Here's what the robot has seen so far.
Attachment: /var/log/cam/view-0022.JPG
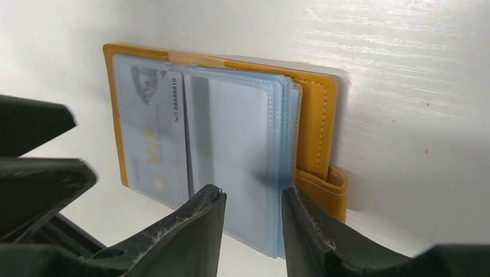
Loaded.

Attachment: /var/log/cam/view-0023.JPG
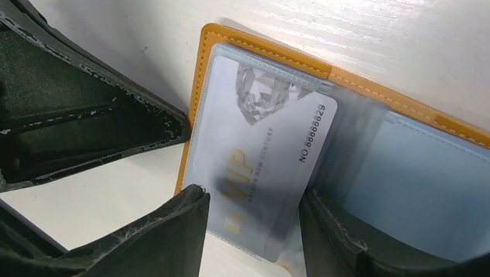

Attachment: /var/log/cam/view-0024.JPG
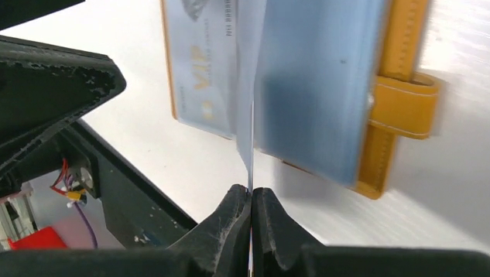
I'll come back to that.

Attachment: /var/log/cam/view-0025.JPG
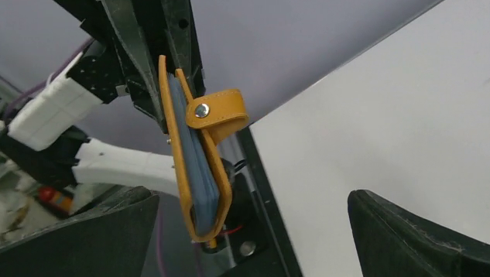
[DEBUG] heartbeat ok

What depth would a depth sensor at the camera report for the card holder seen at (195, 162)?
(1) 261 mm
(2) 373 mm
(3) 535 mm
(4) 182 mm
4
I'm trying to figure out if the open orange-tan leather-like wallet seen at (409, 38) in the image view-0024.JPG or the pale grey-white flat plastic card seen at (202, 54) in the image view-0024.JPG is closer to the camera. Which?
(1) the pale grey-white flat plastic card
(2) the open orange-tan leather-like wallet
2
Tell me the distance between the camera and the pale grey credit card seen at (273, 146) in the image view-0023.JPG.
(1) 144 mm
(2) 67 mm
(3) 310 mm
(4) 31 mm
1
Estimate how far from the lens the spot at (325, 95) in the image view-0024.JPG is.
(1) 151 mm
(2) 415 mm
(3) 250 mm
1
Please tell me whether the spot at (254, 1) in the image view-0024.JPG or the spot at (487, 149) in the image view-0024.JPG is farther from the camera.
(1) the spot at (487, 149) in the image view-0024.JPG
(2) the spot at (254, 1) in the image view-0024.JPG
2
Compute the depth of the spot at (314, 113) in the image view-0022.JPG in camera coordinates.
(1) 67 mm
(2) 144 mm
2
